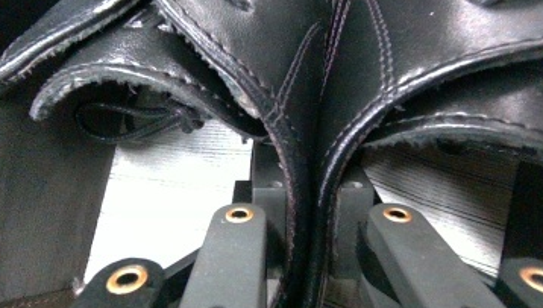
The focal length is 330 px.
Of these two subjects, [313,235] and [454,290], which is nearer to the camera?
[454,290]

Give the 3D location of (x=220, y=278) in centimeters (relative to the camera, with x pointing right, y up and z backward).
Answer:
(-0.8, -2.1, -5.5)

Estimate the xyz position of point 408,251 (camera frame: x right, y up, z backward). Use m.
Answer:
(0.025, -0.018, -0.061)

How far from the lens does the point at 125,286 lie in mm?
58

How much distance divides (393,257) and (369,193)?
2.1 centimetres

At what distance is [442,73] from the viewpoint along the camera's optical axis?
0.212 ft

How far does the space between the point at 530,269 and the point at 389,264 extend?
2.4cm

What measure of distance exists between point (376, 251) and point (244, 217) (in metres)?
0.029

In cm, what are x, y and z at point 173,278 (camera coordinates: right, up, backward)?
(-1.9, -2.4, -6.4)

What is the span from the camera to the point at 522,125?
0.199 ft

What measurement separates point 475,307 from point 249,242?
38mm

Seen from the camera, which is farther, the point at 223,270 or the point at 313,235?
the point at 313,235

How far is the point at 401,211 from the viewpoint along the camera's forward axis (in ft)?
0.243

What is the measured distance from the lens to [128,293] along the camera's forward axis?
0.055 m

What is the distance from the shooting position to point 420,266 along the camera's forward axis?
0.057 meters

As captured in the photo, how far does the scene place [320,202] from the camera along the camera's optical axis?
83 millimetres

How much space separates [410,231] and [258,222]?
0.031 meters

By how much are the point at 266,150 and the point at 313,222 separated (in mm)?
23

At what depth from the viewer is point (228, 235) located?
0.066 metres

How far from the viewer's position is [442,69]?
0.212 feet
